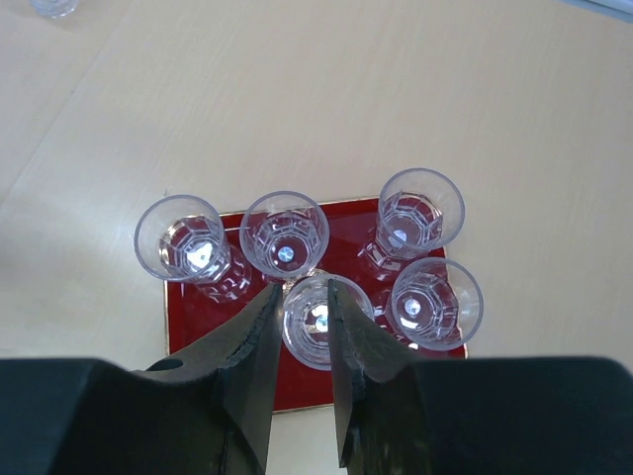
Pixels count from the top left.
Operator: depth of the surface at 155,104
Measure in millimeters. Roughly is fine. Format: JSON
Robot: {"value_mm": 387}
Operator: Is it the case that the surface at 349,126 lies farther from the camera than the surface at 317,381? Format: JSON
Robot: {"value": true}
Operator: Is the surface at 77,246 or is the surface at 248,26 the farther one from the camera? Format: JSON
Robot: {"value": "surface at 248,26"}
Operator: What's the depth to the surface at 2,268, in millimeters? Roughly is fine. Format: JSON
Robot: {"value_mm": 342}
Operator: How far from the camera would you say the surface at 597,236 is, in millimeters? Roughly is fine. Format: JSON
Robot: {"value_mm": 359}
